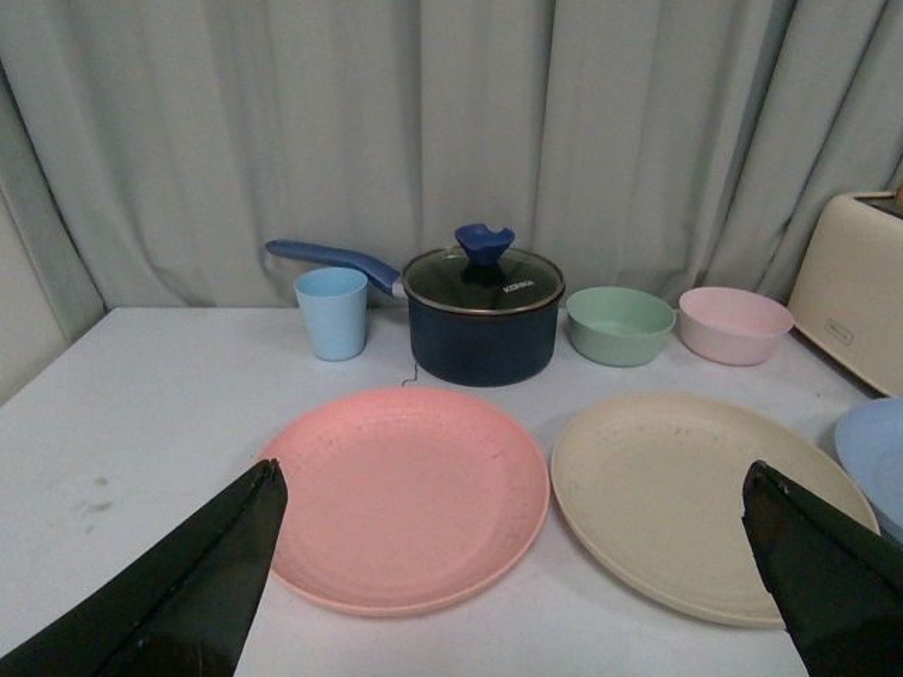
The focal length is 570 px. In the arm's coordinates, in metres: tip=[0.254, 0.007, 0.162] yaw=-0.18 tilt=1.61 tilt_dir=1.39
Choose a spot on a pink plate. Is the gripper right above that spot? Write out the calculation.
Pink plate: at (407, 494)
Going straight down, the gripper lands: below the image
Error right in the image ~ -0.037 m
Error up in the image ~ 0.260 m
Image right, in the arm's axes = (cos(yaw), sin(yaw)) = (cos(-0.18), sin(-0.18)) = (0.984, -0.179)
Image up, in the arm's axes = (-sin(yaw), cos(yaw)) = (0.179, 0.984)
Move = error right * image right + error up * image up = -0.037 * (0.984, -0.179) + 0.260 * (0.179, 0.984) = (0.010, 0.262) m
Target = tip + move = (0.254, 0.007) + (0.010, 0.262) = (0.264, 0.269) m
Length of the move = sqrt(0.010**2 + 0.262**2) = 0.262 m
Lined up (within 0.02 m)? 0.262 >= 0.02, so no
